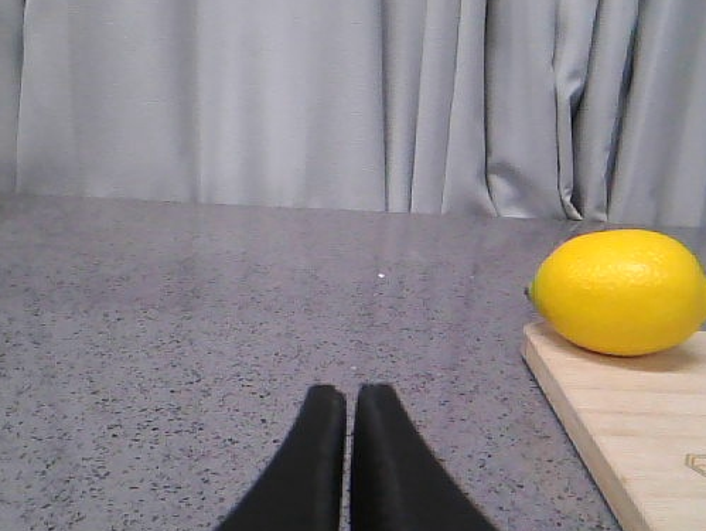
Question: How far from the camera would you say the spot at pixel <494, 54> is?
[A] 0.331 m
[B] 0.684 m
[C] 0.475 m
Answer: B

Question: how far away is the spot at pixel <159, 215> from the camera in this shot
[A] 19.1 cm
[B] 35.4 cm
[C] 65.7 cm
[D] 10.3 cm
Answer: C

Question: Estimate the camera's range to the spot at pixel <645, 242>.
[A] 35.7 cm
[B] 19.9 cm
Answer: A

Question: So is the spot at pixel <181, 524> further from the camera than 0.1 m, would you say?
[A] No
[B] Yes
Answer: B

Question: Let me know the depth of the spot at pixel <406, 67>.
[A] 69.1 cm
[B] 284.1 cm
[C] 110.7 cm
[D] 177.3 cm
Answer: A

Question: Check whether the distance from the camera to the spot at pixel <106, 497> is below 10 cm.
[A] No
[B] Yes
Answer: A

